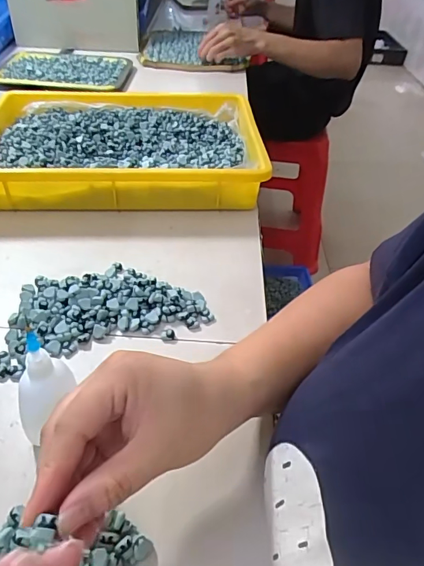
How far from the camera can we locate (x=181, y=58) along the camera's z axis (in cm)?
98.6

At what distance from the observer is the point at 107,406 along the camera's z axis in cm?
22.8

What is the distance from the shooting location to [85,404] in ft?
0.743

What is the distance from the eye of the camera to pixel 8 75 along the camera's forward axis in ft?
2.741

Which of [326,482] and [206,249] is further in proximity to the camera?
[206,249]

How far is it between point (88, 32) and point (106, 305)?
0.911 metres

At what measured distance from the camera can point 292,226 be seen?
2011mm

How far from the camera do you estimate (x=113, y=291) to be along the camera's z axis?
16.68 inches

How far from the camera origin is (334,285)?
0.375 meters

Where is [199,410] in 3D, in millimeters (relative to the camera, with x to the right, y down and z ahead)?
(-7, 69, 251)

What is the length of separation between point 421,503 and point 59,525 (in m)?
0.153

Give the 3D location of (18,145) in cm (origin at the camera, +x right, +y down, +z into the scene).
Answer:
(-25.9, -18.4, 57.6)

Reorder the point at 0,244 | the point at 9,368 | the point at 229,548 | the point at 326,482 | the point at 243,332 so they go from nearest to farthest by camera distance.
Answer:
the point at 326,482
the point at 229,548
the point at 9,368
the point at 243,332
the point at 0,244

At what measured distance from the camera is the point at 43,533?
20.5 cm

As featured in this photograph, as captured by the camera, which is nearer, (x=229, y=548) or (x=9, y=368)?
(x=229, y=548)

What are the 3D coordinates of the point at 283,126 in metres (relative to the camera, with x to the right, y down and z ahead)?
(0.210, -0.459, 1.276)

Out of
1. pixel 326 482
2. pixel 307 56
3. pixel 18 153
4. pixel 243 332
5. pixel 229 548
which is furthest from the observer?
pixel 307 56

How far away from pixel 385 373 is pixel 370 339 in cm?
2.9

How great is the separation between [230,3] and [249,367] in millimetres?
1352

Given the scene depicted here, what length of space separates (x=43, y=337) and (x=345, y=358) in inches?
10.15

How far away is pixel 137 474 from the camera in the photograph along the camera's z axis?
22.7 centimetres

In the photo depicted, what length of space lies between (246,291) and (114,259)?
14.5 cm
